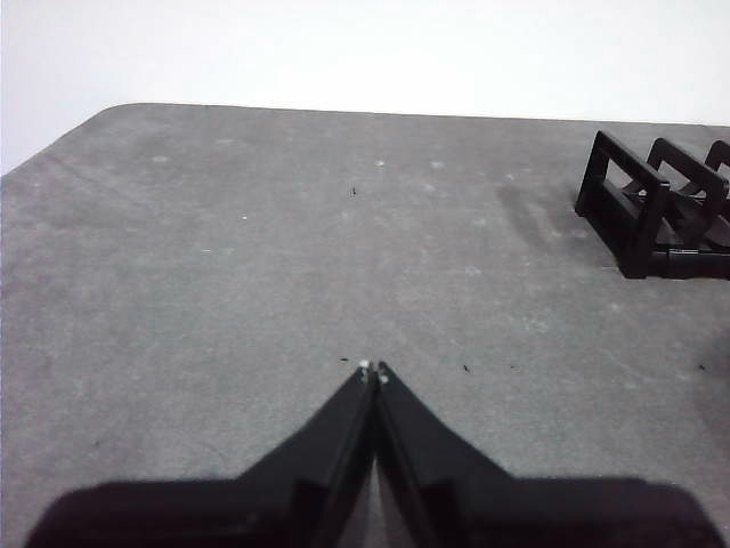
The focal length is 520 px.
(1) Need depth of the surface at 475,24 from the camera.
Solution: approx. 67.9 centimetres
(2) which is nearer, the surface at 548,249 or the surface at 698,510
Solution: the surface at 698,510
(3) How far away does the surface at 102,444 sit from the point where this was shot?
Solution: approx. 24.9 centimetres
(4) Out of the surface at 286,277 and the surface at 342,98, which one is the farther away?
Solution: the surface at 342,98
